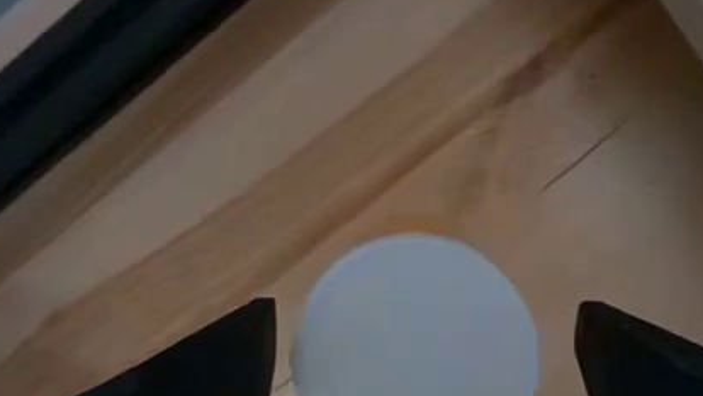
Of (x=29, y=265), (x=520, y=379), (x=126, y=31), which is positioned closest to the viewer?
(x=520, y=379)

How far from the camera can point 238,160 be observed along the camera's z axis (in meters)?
0.160

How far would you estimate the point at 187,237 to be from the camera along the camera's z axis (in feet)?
0.536

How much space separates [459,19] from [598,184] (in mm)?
60

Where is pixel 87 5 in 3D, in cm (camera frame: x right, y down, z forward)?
(-6.7, -4.8, 14.7)

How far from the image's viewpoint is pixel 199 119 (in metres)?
0.160

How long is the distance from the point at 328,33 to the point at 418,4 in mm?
26

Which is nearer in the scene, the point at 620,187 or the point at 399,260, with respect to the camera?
the point at 399,260

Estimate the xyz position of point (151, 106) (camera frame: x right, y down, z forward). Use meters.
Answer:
(-0.056, -0.026, 0.161)

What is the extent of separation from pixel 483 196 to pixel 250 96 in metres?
0.071

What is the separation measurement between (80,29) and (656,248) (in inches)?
6.54

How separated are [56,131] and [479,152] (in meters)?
0.116

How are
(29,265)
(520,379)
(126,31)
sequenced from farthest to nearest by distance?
(29,265)
(126,31)
(520,379)

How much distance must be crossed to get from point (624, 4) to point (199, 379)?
0.464ft

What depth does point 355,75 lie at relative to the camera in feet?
0.510

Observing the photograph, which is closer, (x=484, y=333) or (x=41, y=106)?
(x=484, y=333)

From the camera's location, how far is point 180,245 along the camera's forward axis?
16.4cm

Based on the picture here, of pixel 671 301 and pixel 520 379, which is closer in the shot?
pixel 520 379

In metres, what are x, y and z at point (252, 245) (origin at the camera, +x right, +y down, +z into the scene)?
(-0.029, 0.014, 0.162)

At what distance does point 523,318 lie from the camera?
0.302ft

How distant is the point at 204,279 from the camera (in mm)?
164

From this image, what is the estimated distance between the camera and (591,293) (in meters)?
0.153

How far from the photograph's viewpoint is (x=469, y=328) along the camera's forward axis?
9.3cm
